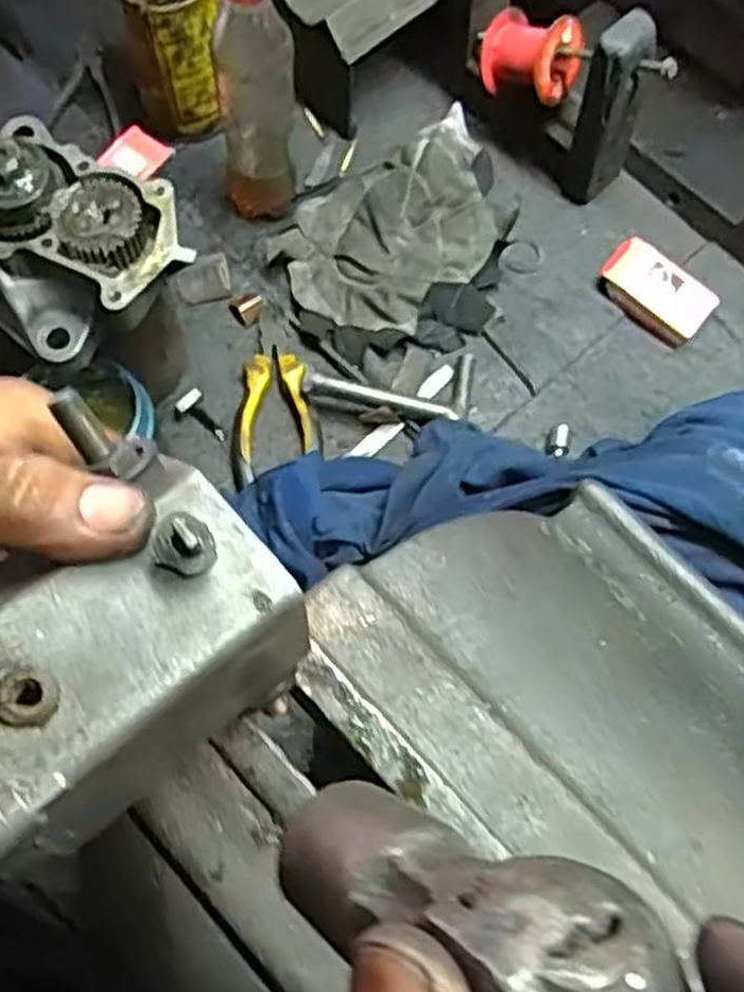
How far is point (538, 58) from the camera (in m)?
0.592
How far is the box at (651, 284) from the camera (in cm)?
64.5
